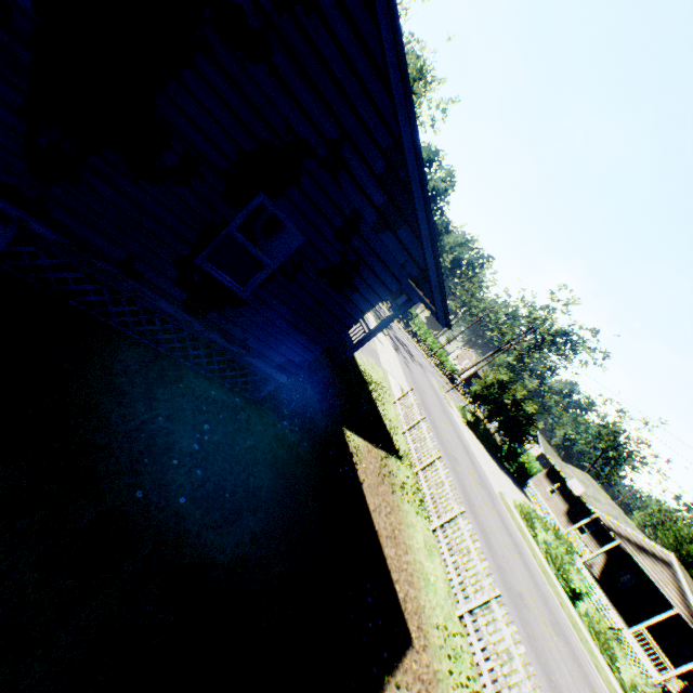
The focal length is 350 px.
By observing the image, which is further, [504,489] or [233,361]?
[504,489]

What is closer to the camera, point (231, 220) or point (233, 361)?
point (231, 220)

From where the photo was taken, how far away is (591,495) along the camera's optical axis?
36.8 metres

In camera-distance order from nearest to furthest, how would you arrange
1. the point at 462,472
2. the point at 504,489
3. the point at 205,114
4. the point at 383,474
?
the point at 205,114
the point at 383,474
the point at 462,472
the point at 504,489

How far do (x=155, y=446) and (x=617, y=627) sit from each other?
111 ft

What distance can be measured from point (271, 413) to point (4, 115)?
20.9 feet

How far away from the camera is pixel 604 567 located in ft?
102

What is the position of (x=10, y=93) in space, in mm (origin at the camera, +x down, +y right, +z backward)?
(-2893, -3847, -3965)

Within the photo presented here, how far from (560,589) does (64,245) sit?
2751cm

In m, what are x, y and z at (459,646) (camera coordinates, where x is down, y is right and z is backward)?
(7.03, 2.65, -8.10)

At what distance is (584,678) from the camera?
1366cm

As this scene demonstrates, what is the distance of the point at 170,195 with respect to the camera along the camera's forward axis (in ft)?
16.4

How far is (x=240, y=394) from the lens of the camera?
7746mm

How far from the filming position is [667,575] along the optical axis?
24.3 meters

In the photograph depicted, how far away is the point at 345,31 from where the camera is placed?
442 centimetres

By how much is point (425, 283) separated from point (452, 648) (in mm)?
8153

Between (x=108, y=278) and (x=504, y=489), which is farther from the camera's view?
(x=504, y=489)

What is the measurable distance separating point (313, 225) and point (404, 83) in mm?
2324

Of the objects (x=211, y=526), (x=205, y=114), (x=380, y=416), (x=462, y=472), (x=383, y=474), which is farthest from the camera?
(x=462, y=472)

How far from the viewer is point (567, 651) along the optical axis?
46.8ft

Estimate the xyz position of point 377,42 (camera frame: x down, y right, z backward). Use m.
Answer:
(-4.01, 0.41, -4.57)

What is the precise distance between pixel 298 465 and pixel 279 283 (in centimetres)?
406

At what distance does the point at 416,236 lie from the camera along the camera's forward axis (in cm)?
647
